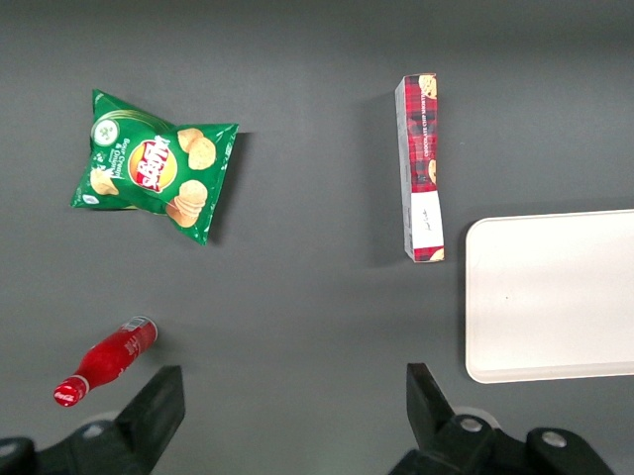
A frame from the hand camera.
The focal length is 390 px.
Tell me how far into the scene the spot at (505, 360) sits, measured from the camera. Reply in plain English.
It's roughly 61.5 centimeters from the lens.
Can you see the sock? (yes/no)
No
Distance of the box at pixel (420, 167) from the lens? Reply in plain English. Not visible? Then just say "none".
Close to 48.3 centimeters.
